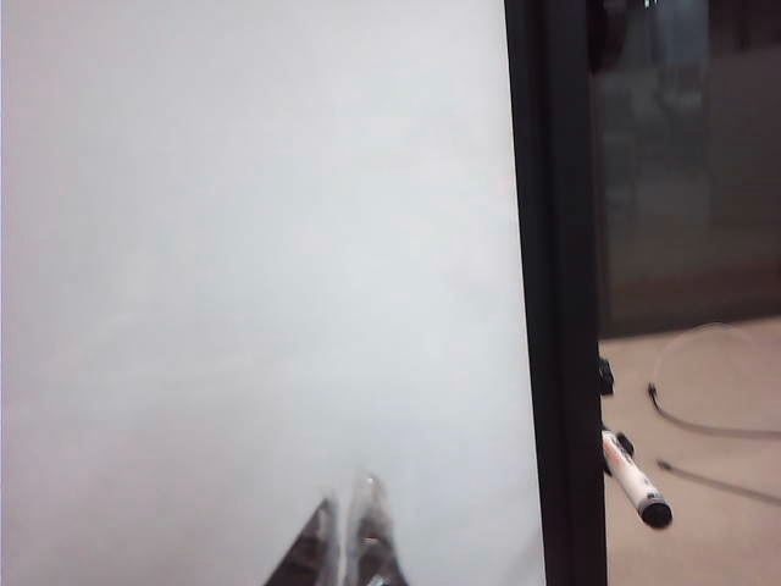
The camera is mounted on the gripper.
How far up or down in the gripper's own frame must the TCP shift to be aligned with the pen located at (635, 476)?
Down: 16.3 cm
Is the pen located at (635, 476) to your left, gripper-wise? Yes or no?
No
